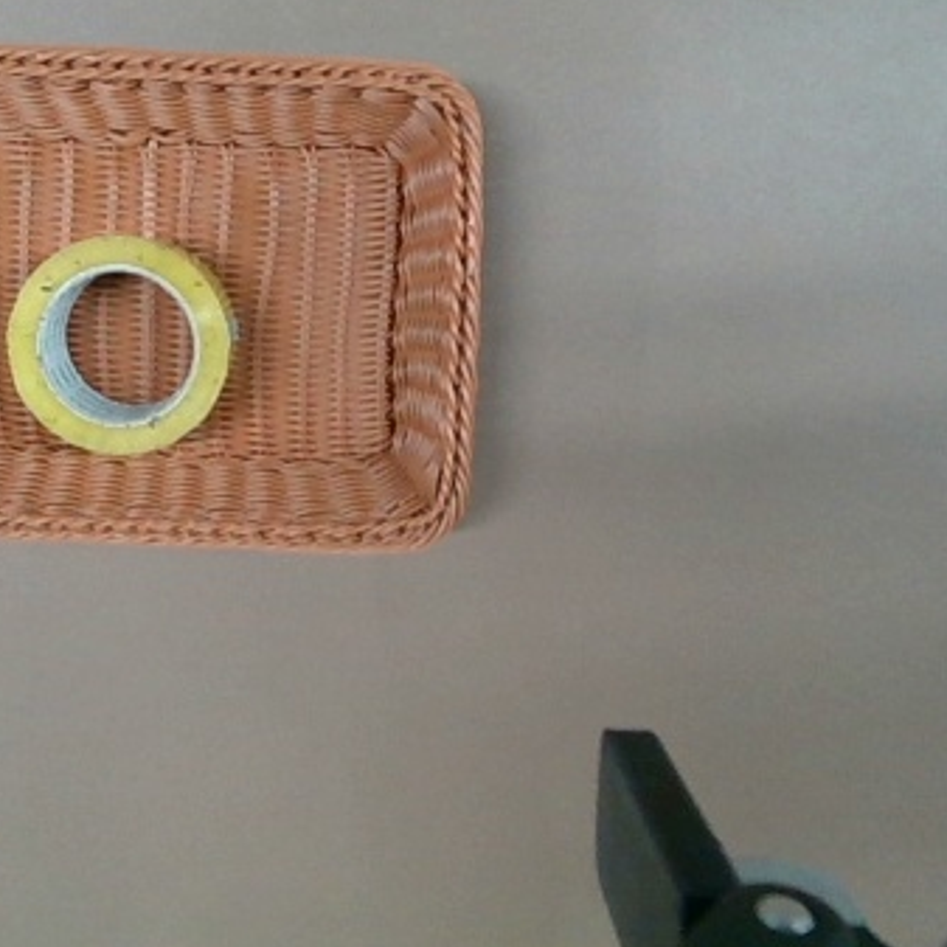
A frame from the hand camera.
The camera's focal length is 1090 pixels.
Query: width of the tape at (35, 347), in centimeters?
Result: 11.3 centimeters.
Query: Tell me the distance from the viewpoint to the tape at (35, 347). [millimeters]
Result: 559 millimeters.
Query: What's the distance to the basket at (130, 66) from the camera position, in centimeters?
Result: 53.5 centimeters.
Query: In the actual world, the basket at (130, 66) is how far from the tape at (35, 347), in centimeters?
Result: 15.0 centimeters.
